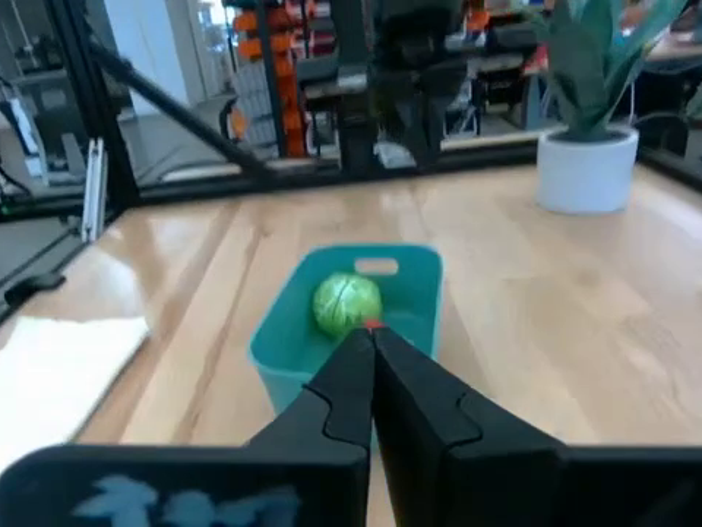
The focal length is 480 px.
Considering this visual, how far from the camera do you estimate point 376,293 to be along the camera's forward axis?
1.160 feet

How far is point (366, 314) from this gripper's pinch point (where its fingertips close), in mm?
235

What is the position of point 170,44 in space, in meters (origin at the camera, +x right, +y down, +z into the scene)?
(-1.698, -2.055, 4.360)

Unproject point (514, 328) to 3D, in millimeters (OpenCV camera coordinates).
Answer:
(120, 48, 358)

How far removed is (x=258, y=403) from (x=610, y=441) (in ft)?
0.678

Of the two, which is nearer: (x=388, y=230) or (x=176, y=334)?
(x=176, y=334)

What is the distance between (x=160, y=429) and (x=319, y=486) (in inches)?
11.85

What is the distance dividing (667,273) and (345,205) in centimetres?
35.4

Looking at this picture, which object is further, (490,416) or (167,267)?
(167,267)

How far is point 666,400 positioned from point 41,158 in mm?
3445

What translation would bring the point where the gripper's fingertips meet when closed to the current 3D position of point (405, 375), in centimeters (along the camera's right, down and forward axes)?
(0.5, 0.0, -3.0)

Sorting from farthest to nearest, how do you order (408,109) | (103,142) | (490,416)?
(103,142), (408,109), (490,416)

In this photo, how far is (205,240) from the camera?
56.9 centimetres

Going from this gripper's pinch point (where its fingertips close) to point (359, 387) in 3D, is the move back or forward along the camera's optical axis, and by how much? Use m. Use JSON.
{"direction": "back", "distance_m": 0.035}

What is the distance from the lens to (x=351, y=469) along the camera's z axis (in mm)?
36

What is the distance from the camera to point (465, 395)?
0.073 metres

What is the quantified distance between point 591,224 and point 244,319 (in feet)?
1.176

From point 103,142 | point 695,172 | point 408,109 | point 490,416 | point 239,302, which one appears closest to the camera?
point 490,416

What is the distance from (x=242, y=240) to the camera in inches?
21.92

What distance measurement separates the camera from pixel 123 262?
1.751 feet

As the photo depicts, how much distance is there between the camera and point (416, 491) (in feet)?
0.234

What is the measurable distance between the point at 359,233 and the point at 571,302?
236 millimetres

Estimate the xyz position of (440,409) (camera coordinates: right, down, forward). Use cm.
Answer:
(1.3, 2.1, 6.8)

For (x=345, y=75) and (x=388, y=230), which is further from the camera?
(x=388, y=230)

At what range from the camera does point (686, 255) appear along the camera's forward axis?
1.398ft

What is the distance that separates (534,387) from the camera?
0.303 metres

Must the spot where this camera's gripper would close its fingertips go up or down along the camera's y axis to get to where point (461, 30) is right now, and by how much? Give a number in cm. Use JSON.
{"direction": "up", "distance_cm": 19.2}
